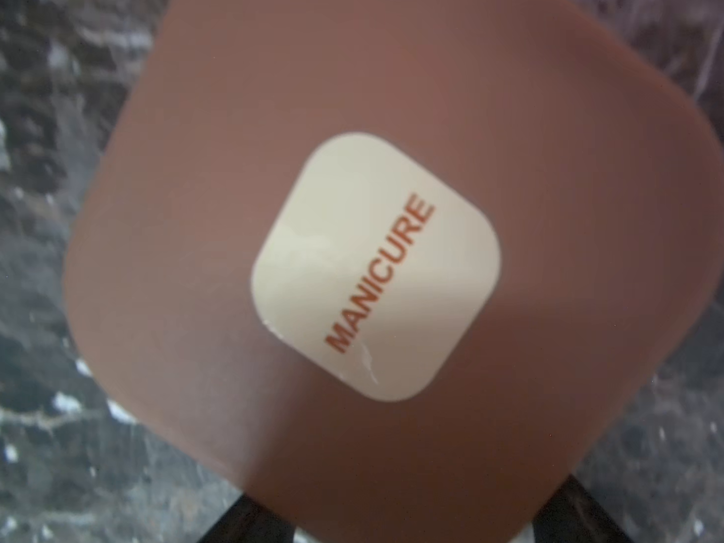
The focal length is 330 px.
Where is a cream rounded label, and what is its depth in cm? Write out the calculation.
Location: (375, 271)
Endpoints: (309, 359), (434, 175)
Size in pixels = sqrt((434 - 309)**2 + (359 - 175)**2) = 222 px
True size ~ 4.0 cm
Depth = focal length * true size / size in pixels = 330 * 4.0 / 222 = 5.9 cm
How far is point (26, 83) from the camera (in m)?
0.087
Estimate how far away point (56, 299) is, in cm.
9.7
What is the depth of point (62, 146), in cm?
8.9
